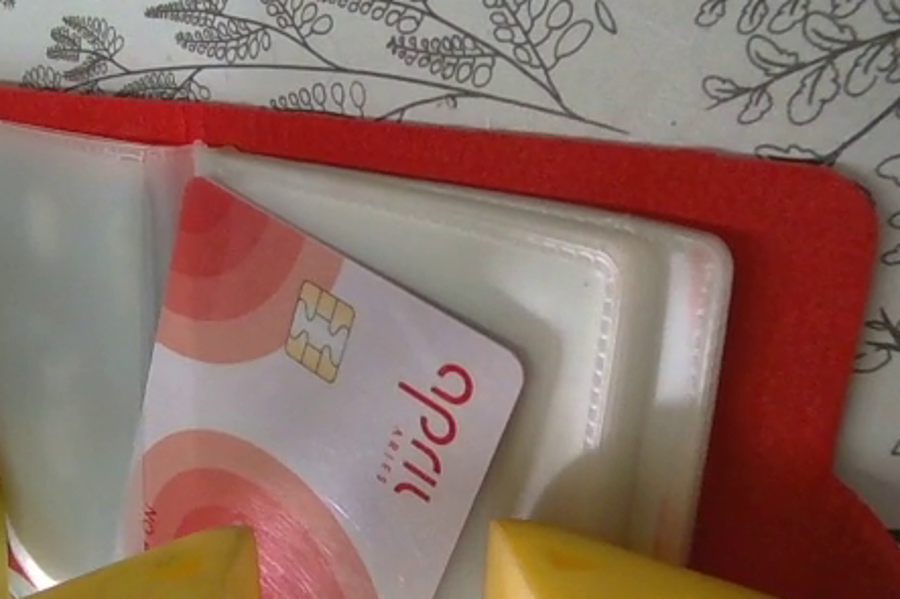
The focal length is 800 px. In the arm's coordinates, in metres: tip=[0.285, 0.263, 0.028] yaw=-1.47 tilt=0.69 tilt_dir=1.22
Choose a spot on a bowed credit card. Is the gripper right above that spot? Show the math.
Bowed credit card: at (326, 413)
Spot straight below the gripper: (416, 533)
Gap right in the picture ≈ -0.014 m
Gap up in the picture ≈ 0.013 m
Picture right, in the arm's axes = (cos(yaw), sin(yaw)) = (cos(-1.47), sin(-1.47)) = (0.101, -0.995)
Picture up, in the arm's axes = (-sin(yaw), cos(yaw)) = (0.995, 0.101)
Move = gap right × picture right + gap up × picture up = -0.014 × (0.101, -0.995) + 0.013 × (0.995, 0.101) = (0.012, 0.015) m
New position = tip + move = (0.285, 0.263) + (0.012, 0.015) = (0.297, 0.278) m
Distance to move = √(0.012² + 0.015²) = 0.019 m
Lined up (within 0.02 m)? 0.019 < 0.02, so yes
